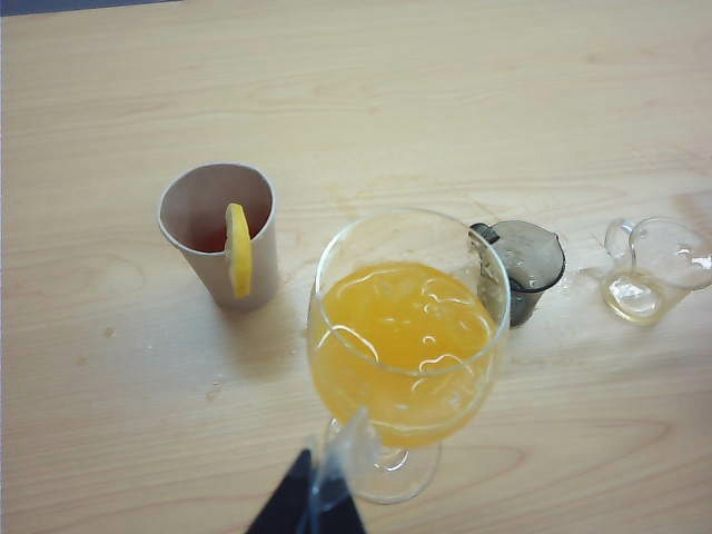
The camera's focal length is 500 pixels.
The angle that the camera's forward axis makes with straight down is 33°.
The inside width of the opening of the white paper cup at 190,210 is 6.8 cm.
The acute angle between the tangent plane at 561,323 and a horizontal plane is 0°.
